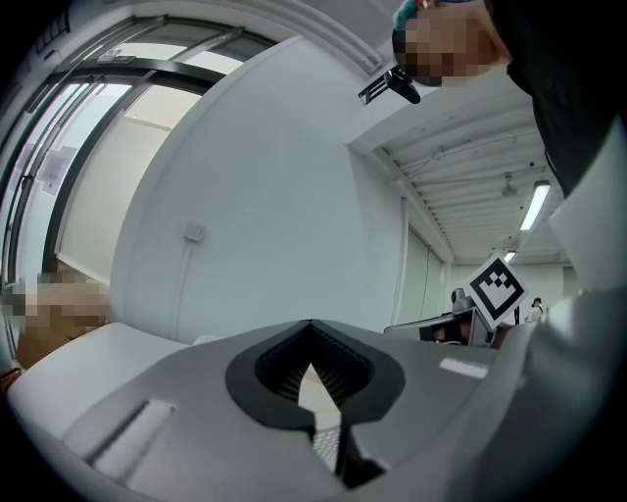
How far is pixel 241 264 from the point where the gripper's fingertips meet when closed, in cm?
71.4

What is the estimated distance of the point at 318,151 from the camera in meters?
1.043

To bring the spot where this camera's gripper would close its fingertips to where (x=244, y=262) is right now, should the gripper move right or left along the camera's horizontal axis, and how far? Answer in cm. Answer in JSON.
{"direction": "left", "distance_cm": 36.0}

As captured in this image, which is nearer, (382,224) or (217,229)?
(217,229)

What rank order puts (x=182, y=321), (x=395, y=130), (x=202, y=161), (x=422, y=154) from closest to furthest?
(x=182, y=321) < (x=202, y=161) < (x=395, y=130) < (x=422, y=154)

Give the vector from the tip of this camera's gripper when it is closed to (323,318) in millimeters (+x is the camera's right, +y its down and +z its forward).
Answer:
(75, 434, 873)

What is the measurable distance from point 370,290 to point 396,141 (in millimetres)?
1717

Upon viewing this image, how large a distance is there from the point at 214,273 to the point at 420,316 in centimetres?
404.7

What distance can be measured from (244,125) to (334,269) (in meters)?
1.151

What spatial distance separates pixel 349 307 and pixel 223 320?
2.956ft

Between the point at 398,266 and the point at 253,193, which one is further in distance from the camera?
the point at 398,266

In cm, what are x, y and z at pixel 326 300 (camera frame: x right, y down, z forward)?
(10.3, 36.3, 100.7)

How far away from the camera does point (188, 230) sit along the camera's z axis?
0.567 meters

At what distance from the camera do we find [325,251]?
40.22 inches

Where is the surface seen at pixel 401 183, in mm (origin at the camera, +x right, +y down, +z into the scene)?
(1159, -852, 1661)

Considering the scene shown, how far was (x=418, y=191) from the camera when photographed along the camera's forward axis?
203.3 centimetres

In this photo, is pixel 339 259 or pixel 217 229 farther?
pixel 339 259

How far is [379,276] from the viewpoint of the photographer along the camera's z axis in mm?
1418

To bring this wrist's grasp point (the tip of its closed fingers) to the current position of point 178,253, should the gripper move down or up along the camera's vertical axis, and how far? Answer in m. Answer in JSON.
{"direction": "up", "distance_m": 0.033}

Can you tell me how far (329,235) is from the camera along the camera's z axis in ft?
3.449

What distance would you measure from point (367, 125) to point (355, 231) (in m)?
0.991

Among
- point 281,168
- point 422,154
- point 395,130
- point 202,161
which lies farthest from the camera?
point 422,154

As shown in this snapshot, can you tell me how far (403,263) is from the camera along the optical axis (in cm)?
171.6

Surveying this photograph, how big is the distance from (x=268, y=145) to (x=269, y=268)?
776 millimetres

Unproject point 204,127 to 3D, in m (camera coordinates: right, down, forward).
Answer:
(-0.625, -0.705, 0.595)

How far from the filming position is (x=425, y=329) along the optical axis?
0.148 meters

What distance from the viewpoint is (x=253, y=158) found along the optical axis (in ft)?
2.506
